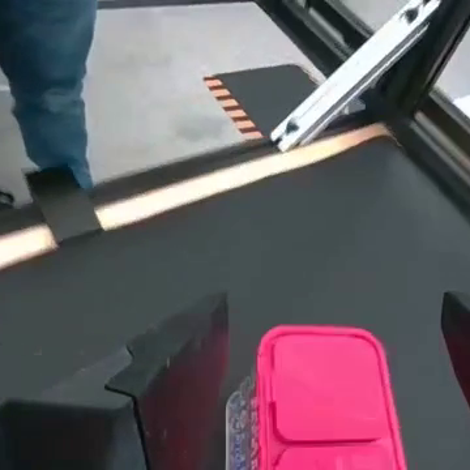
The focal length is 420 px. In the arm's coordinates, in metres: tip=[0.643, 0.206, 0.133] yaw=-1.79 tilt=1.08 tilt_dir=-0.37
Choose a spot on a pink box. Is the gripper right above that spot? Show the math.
Pink box: pixel (319, 391)
Going straight down, the gripper lands at: (293, 369)
Error right in the picture ≈ 0.010 m
Error up in the picture ≈ -0.006 m
Picture right, in the arm's axes = (cos(yaw), sin(yaw)) = (cos(-1.79), sin(-1.79)) = (-0.217, -0.976)
Picture up, in the arm's axes = (-sin(yaw), cos(yaw)) = (0.976, -0.217)
Move = error right × picture right + error up × picture up = 0.010 × (-0.217, -0.976) + (-0.006) × (0.976, -0.217) = (-0.008, -0.008) m
Goal = tip + move = (0.643, 0.206) + (-0.008, -0.008) = (0.635, 0.198) m
Length of the move = √((-0.008)² + (-0.008)²) = 0.011 m
Lined up (within 0.02 m)? 0.011 < 0.02, so yes
